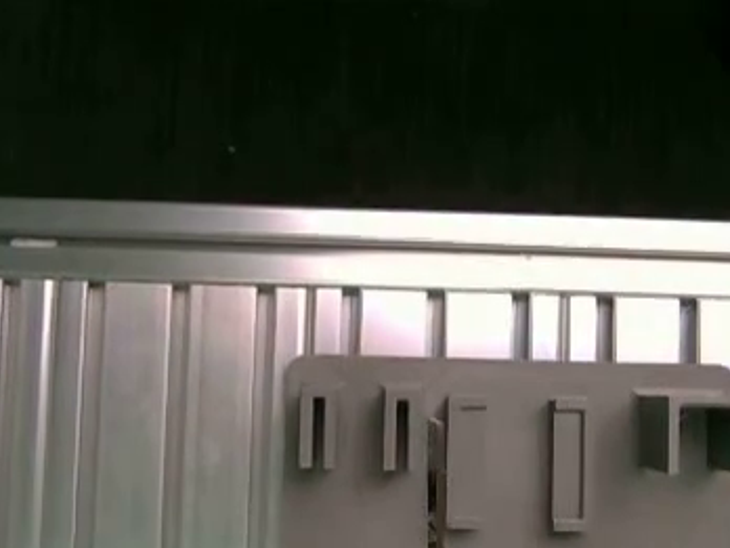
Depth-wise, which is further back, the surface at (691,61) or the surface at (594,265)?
the surface at (691,61)
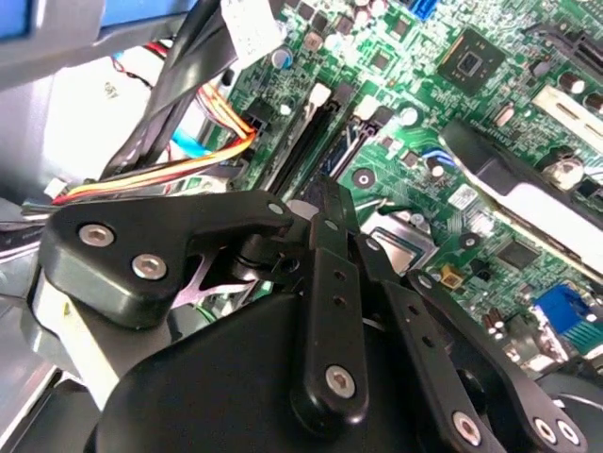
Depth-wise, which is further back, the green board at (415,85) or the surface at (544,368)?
the surface at (544,368)
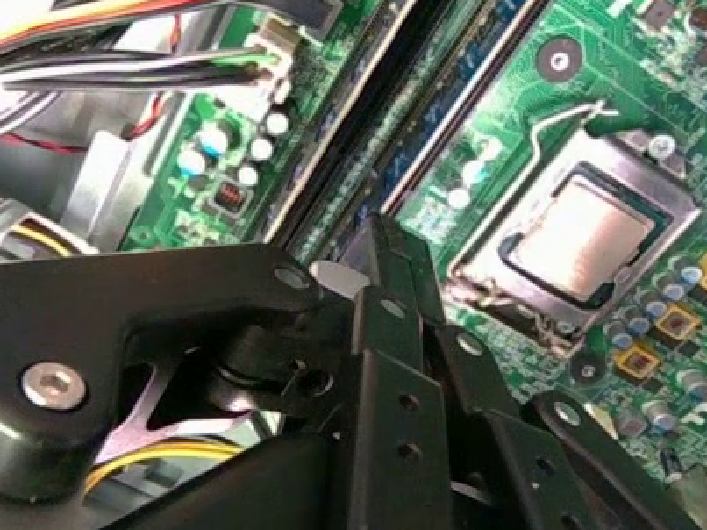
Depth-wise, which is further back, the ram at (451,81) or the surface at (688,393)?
the surface at (688,393)
